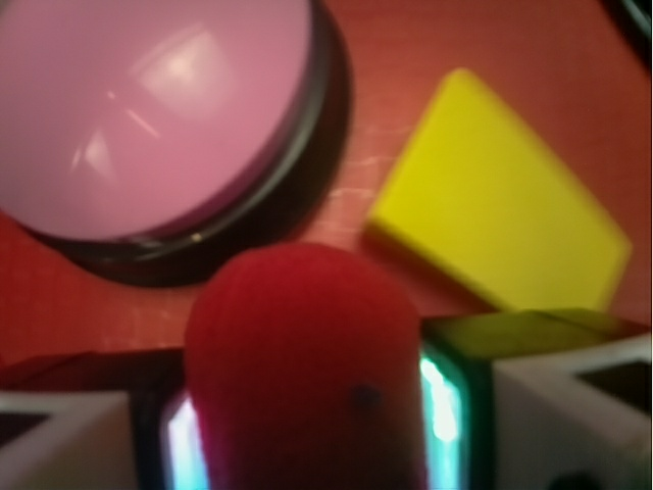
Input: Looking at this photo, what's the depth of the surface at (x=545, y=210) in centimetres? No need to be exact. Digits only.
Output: 7
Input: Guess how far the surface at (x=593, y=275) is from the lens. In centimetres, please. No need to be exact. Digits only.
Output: 7
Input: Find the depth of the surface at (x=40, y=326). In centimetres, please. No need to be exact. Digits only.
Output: 9
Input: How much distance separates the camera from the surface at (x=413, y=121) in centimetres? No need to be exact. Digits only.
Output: 8
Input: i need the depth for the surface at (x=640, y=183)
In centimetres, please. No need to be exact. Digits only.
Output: 8
